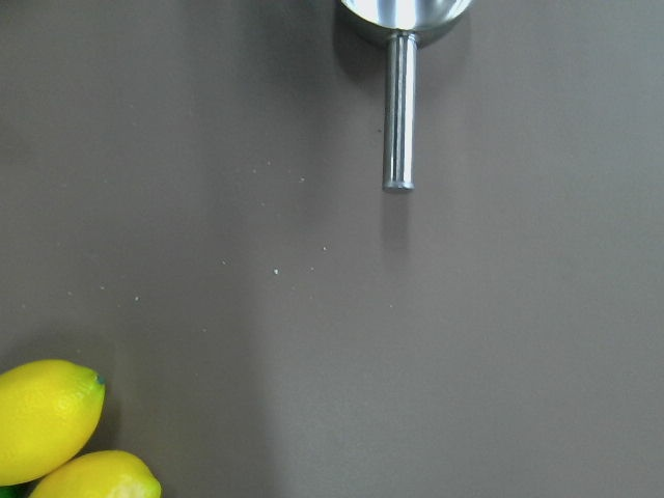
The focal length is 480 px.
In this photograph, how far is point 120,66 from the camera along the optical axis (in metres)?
0.33

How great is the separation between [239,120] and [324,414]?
0.693 feet

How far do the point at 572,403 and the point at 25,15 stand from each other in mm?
464

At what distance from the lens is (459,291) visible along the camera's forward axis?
13.13 inches

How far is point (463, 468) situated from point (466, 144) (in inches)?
8.89

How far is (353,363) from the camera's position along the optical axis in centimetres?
33.3

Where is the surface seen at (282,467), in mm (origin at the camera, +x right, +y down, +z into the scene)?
(-35, 153, 333)

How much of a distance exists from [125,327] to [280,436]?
0.430 ft

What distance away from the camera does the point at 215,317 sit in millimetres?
331

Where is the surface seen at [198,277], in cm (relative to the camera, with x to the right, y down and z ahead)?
(-9.3, 2.1, 33.0)

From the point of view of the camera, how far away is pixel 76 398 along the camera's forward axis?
0.945ft

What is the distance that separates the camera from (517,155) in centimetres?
33.3

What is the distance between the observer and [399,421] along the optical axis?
1.096ft

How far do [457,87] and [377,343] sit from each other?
0.19 m

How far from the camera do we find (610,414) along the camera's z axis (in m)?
0.34

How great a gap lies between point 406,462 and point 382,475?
0.75 inches

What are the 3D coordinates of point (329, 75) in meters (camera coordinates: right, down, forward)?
(-0.003, -0.119, 0.330)

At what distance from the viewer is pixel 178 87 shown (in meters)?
0.33
